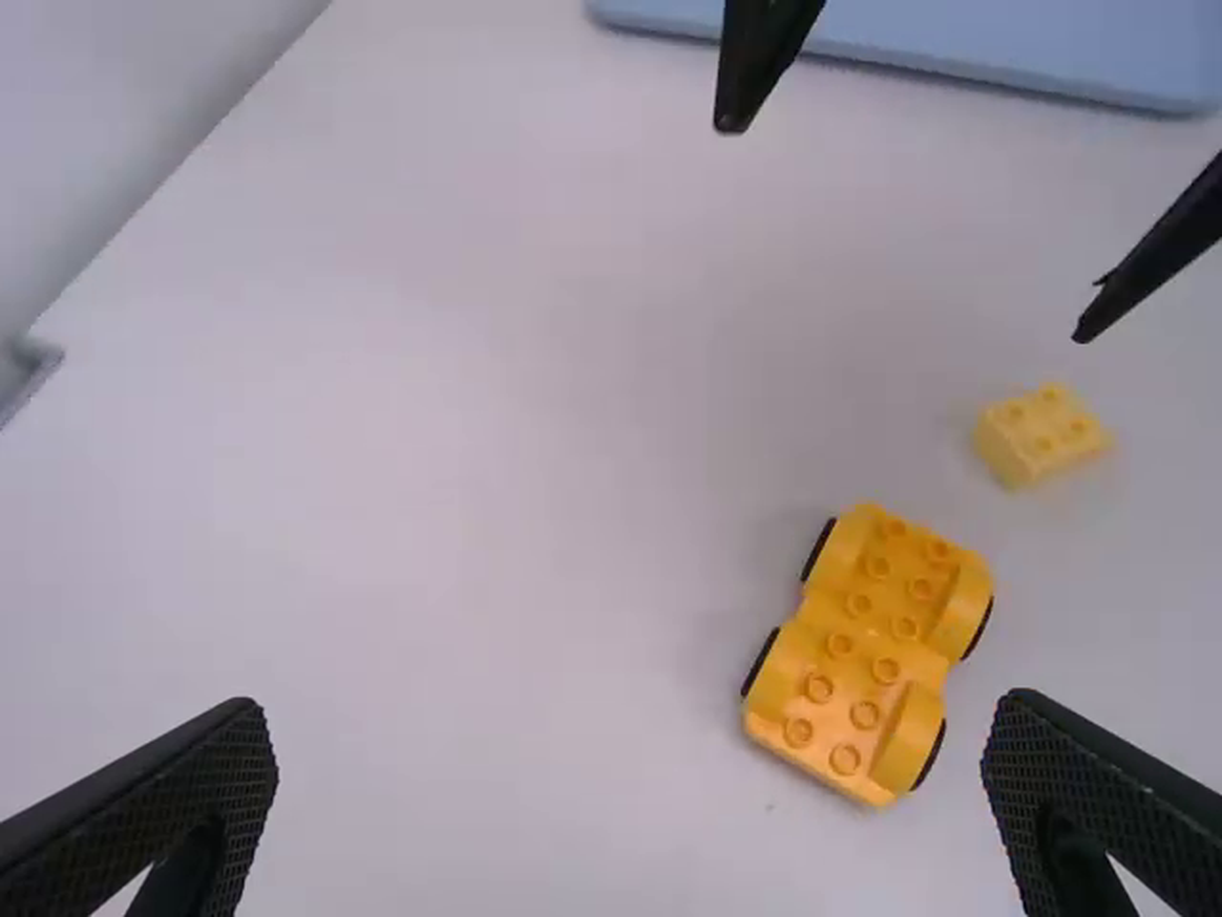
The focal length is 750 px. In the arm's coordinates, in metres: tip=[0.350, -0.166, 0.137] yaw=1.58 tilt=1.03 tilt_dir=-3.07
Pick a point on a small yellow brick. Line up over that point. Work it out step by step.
Small yellow brick: at (1037, 434)
Spot straight below the gripper: (690, 859)
Offset right in the picture ≈ 0.141 m
Offset up in the picture ≈ 0.142 m
Picture right, in the arm's axes = (cos(yaw), sin(yaw)) = (cos(1.58), sin(1.58)) = (-0.009, 1.000)
Picture up, in the arm's axes = (-sin(yaw), cos(yaw)) = (-1.000, -0.009)
Move = offset right * picture right + offset up * picture up = 0.141 * (-0.009, 1.000) + 0.142 * (-1.000, -0.009) = (-0.143, 0.140) m
New position = tip + move = (0.350, -0.166) + (-0.143, 0.140) = (0.207, -0.026) m
Distance to move = sqrt((-0.143)^2 + 0.140^2) = 0.200 m
Lined up already (within 0.02 m)? 0.200 >= 0.02, so no
